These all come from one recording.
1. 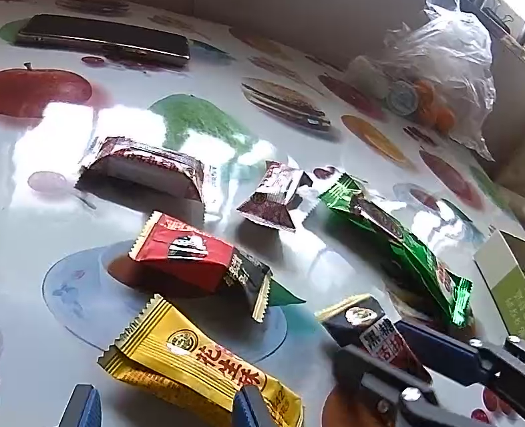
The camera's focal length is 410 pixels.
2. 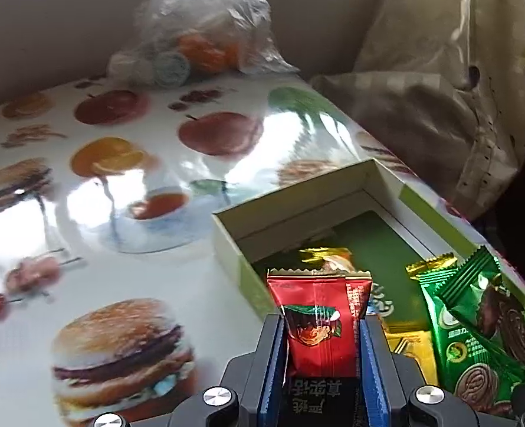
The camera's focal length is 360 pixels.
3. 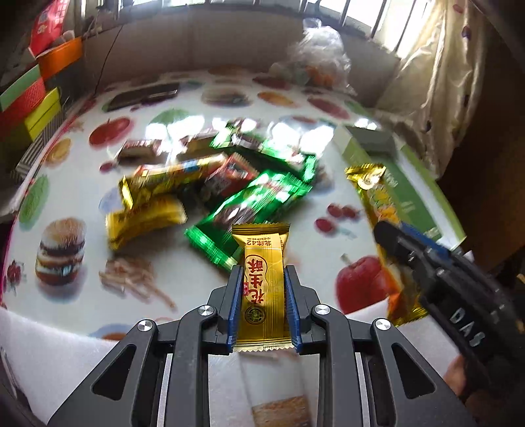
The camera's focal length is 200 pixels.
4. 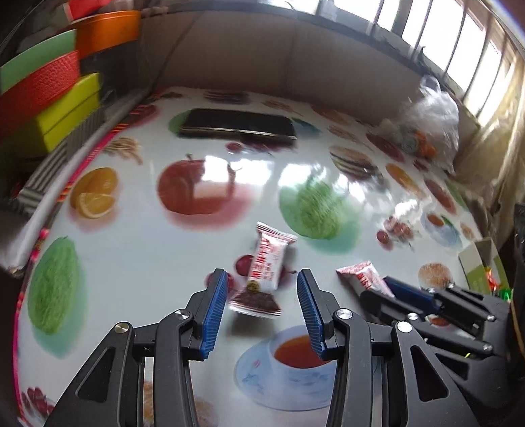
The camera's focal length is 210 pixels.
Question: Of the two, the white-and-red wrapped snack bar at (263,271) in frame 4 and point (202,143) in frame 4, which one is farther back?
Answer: Looks like point (202,143) in frame 4.

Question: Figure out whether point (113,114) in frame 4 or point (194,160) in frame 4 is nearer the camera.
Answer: point (194,160) in frame 4

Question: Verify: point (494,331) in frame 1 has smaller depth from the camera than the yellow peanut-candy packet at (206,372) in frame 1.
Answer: No

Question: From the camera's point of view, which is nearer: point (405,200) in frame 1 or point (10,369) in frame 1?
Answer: That would be point (10,369) in frame 1.

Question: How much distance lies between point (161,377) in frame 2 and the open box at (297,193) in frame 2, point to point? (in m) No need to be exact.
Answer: Roughly 0.16 m.

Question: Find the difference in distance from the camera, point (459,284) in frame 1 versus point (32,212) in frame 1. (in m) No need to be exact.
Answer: I'd say 0.11 m.

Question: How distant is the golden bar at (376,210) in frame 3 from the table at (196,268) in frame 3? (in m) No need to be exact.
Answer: Looks like 0.15 m.

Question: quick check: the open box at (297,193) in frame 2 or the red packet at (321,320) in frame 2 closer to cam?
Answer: The red packet is closer.

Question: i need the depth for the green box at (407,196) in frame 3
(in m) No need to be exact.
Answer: 0.26 m, roughly.

